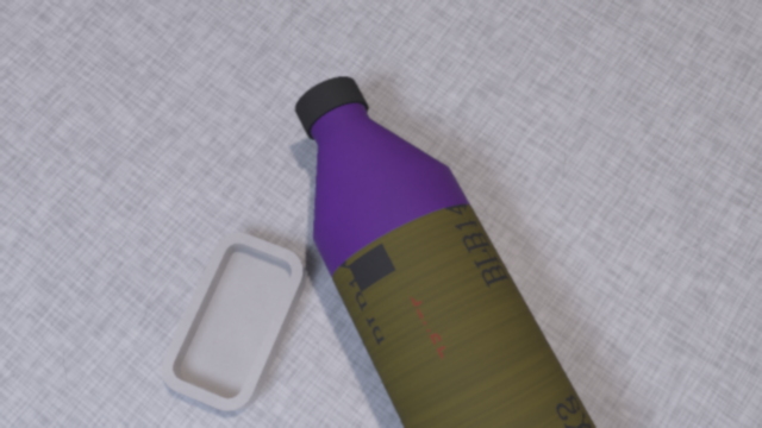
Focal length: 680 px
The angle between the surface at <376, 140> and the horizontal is 34 deg.
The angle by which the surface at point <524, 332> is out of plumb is 48 deg.
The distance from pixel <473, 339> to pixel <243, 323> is 0.11 metres.
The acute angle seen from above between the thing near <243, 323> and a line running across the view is 69 deg.
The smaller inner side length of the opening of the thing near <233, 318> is 0.03 metres.
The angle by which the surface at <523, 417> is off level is 8 deg.
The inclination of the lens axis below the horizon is 74 deg.
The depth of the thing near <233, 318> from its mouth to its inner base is 0.01 metres.
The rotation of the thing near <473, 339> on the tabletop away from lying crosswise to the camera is 63 deg.
